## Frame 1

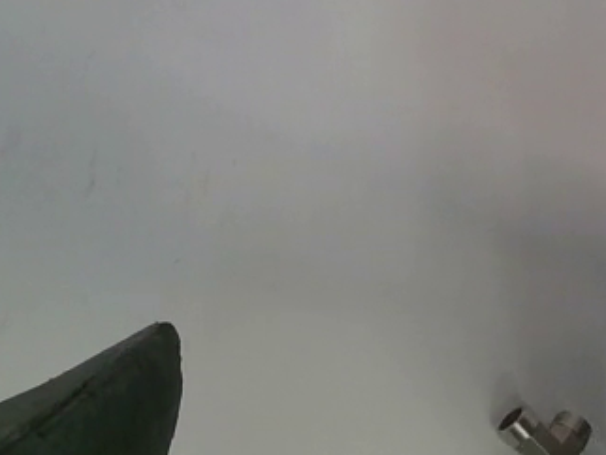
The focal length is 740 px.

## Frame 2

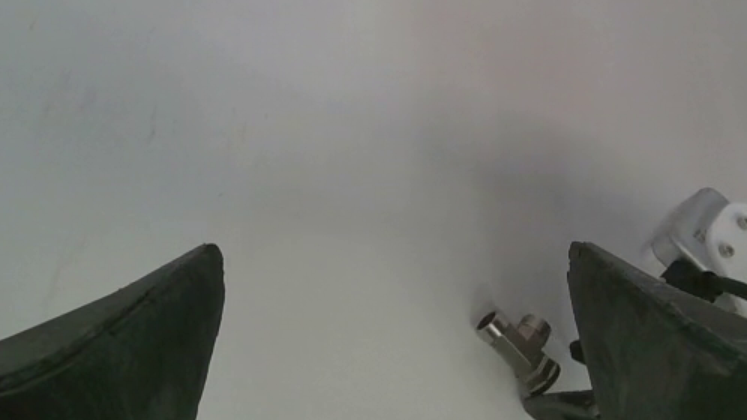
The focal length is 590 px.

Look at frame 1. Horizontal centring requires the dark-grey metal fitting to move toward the left.
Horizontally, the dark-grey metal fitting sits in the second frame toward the right.
